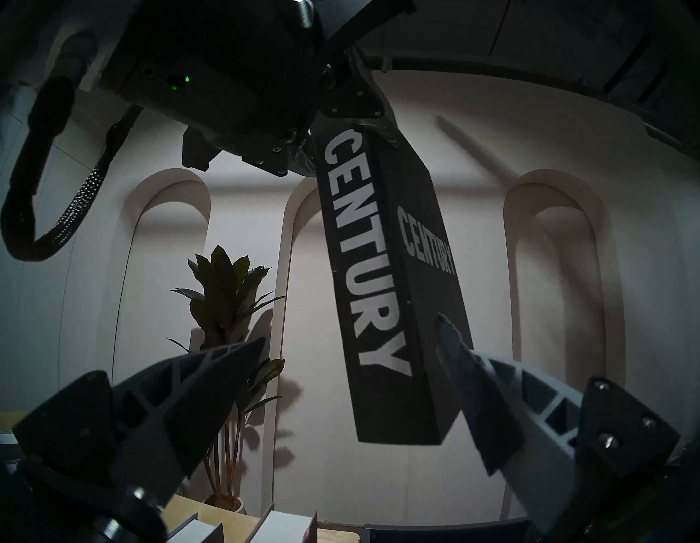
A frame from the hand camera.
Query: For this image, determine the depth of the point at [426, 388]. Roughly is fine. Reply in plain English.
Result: The z-distance from the camera to the point at [426, 388] is 6 in.
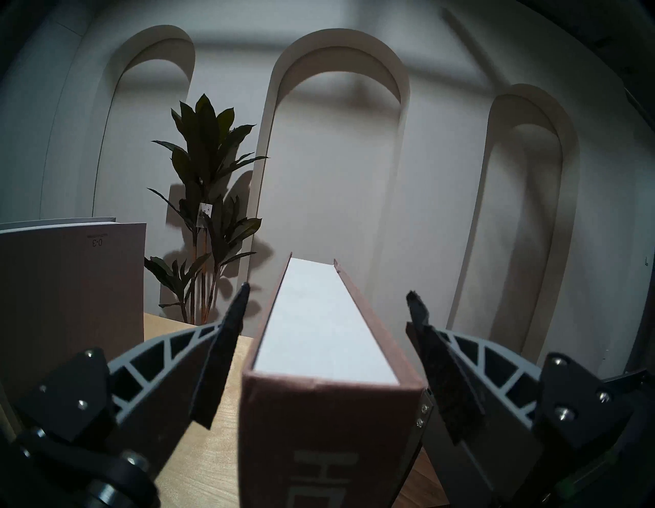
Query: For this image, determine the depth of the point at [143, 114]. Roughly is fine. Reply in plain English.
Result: The z-distance from the camera to the point at [143, 114] is 59 in.
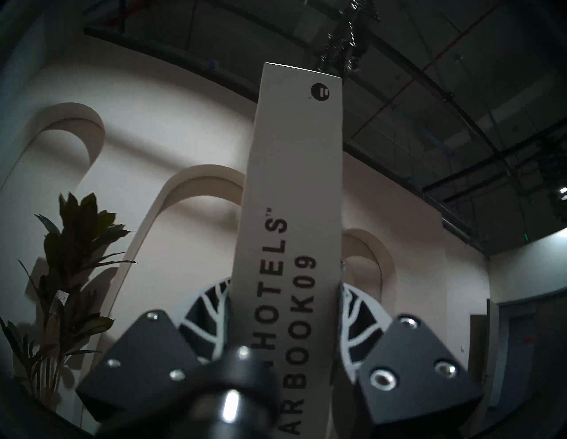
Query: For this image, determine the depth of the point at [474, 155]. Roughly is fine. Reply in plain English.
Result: The z-distance from the camera to the point at [474, 155] is 141 in.
